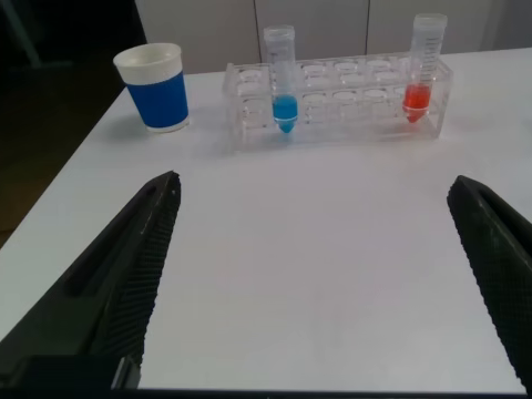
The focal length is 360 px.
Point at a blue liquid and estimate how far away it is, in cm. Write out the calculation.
Pixel: (285, 111)
Opposite edges: (285, 94), (285, 132)
Size in the image = 132 - 94 = 38 px
Real size ≈ 4.2 cm
Distance from the camera = focal length * real size / size in the image = 360 * 4.2 / 38 = 39.8 cm
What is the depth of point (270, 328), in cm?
24.5
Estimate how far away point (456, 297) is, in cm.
25.3
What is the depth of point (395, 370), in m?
0.218
